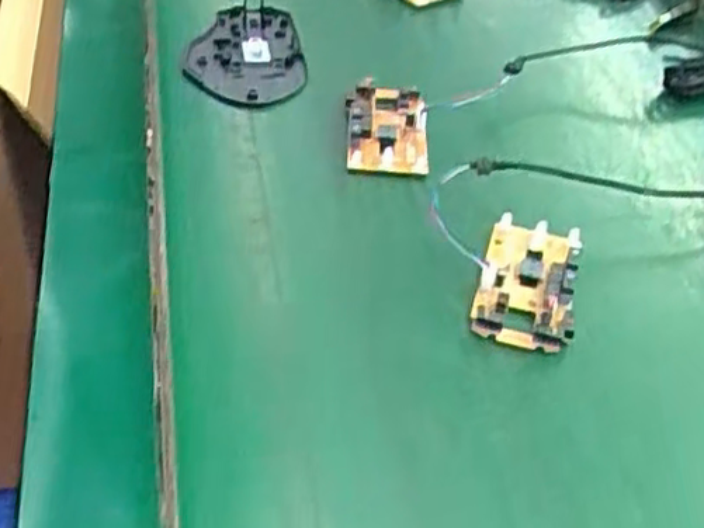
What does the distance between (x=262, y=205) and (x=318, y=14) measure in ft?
0.71

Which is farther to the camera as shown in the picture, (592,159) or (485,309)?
(592,159)

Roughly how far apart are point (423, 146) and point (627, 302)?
0.470 ft

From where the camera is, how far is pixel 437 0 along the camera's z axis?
2.230ft

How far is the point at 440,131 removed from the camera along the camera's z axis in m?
0.54

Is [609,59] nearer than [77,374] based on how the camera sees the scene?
No

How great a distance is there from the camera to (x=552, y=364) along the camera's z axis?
0.43 m

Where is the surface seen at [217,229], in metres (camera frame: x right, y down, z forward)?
(-0.069, -0.018, 0.476)

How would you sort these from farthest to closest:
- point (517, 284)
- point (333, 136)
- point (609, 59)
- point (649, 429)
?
1. point (609, 59)
2. point (333, 136)
3. point (517, 284)
4. point (649, 429)

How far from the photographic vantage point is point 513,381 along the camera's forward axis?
42.2cm

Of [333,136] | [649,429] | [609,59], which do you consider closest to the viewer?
[649,429]

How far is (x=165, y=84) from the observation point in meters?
0.56

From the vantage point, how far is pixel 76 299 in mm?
436

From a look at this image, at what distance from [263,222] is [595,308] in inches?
6.66

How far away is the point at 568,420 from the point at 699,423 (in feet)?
0.19

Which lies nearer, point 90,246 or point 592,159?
point 90,246

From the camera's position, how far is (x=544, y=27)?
698 mm

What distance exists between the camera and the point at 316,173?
507 mm

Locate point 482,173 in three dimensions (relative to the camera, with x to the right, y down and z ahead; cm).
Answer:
(6.7, -4.7, 48.5)

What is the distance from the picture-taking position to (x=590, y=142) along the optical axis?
22.22 inches

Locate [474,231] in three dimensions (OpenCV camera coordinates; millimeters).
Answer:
(63, -17, 485)

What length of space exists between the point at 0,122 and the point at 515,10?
1.248 ft

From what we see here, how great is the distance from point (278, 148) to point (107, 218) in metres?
0.11
